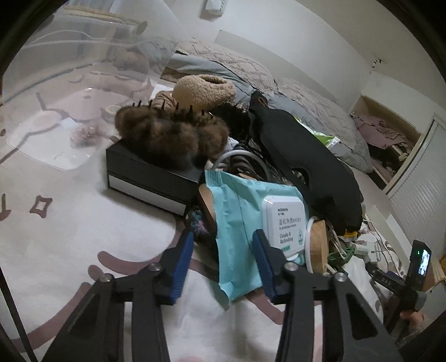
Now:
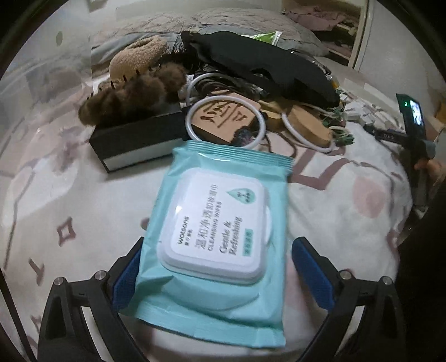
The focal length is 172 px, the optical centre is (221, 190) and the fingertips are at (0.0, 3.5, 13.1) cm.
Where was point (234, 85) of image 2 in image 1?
[264, 177]
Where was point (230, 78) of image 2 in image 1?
[265, 167]
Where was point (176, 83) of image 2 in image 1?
[210, 150]
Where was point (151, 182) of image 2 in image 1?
[133, 224]
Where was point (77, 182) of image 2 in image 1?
[79, 169]
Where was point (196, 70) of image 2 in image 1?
[242, 139]
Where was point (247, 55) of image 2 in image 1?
[295, 150]
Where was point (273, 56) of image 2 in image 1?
[320, 162]
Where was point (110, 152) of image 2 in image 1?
[117, 172]
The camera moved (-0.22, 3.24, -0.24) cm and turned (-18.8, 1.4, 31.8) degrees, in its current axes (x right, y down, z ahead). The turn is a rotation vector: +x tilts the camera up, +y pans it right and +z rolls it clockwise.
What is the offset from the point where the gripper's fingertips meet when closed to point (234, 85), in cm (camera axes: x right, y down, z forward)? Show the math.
Match in image 1: (264, 177)
Lens distortion: too large to triangulate
Depth ≈ 19.5 cm
Right of the camera ≈ 1.7 cm
Down from the camera ≈ -13.8 cm
From the fingertips = (right, down, depth) - fingertips = (1.7, -13.8, 19.5) - (0.0, 3.5, 13.1) = (1.7, -17.3, 6.4) cm
Between the fingers? no
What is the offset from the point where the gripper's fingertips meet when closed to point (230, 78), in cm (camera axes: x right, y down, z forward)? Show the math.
Match in image 1: (265, 167)
Lens distortion: too large to triangulate
Depth ≈ 19.3 cm
Right of the camera ≈ 1.2 cm
Down from the camera ≈ -14.9 cm
From the fingertips = (right, down, depth) - fingertips = (1.2, -14.9, 19.3) - (0.0, 3.5, 13.1) = (1.2, -18.4, 6.2) cm
Between the fingers? no
